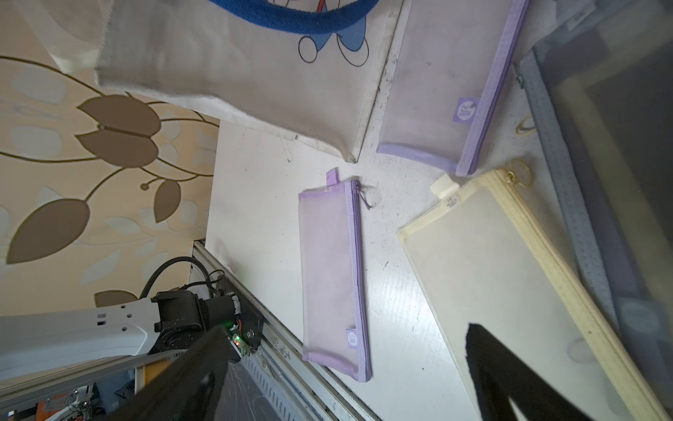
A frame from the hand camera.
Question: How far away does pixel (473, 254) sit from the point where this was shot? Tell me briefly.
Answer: In camera coordinates, pixel (473, 254) has a depth of 21.4 cm.

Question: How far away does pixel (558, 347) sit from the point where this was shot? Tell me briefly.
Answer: In camera coordinates, pixel (558, 347) has a depth of 17.4 cm.

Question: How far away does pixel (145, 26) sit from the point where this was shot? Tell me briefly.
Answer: In camera coordinates, pixel (145, 26) has a depth of 14.9 cm.

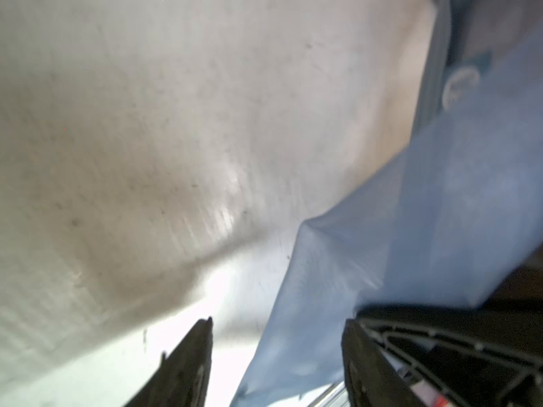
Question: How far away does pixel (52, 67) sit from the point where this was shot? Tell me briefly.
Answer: In camera coordinates, pixel (52, 67) has a depth of 6.3 cm.

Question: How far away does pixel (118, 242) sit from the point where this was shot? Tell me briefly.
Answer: In camera coordinates, pixel (118, 242) has a depth of 8.6 cm.

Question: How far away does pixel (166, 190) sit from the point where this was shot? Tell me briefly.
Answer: In camera coordinates, pixel (166, 190) has a depth of 8.7 cm.

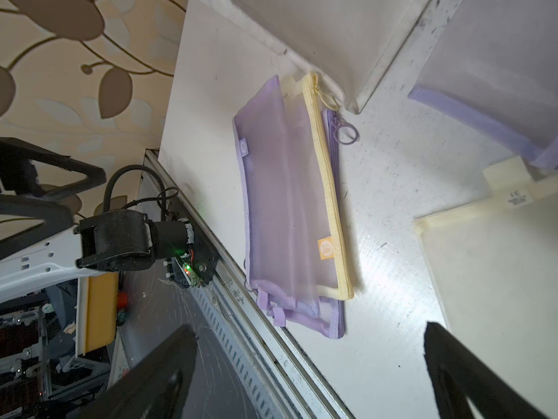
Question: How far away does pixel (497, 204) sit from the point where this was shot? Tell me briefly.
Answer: In camera coordinates, pixel (497, 204) has a depth of 15.3 cm.

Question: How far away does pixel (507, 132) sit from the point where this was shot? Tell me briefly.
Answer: In camera coordinates, pixel (507, 132) has a depth of 14.8 cm.

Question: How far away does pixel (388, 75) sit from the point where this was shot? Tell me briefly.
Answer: In camera coordinates, pixel (388, 75) has a depth of 20.9 cm.

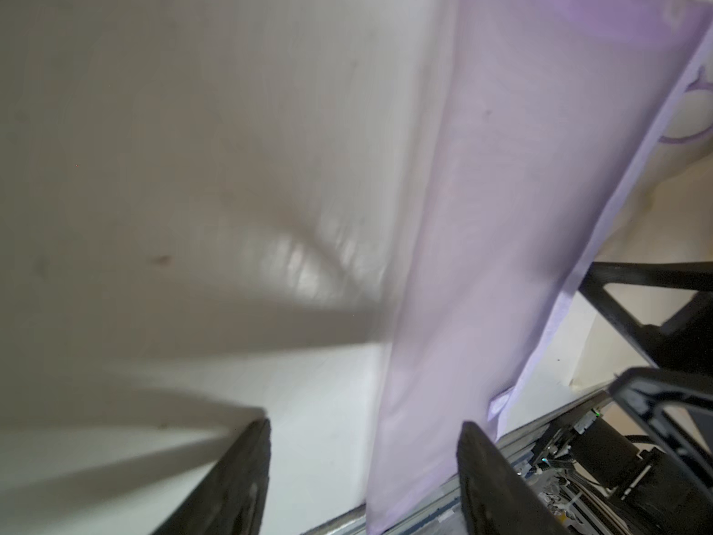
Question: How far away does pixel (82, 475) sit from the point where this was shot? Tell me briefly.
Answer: In camera coordinates, pixel (82, 475) has a depth of 7.6 cm.

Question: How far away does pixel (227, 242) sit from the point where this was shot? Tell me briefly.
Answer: In camera coordinates, pixel (227, 242) has a depth of 6.7 cm.

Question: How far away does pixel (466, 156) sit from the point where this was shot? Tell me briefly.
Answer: In camera coordinates, pixel (466, 156) has a depth of 7.9 cm.

